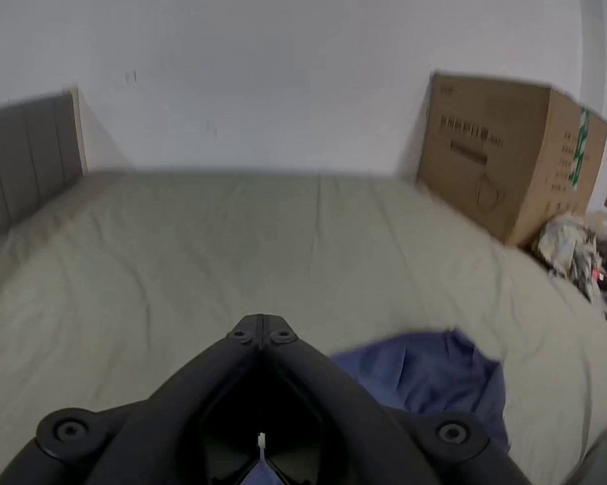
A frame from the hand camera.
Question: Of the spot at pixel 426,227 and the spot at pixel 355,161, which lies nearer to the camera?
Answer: the spot at pixel 426,227

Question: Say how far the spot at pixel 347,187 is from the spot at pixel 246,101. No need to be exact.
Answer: approx. 50cm

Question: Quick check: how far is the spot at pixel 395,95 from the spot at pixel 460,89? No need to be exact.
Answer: approx. 28cm

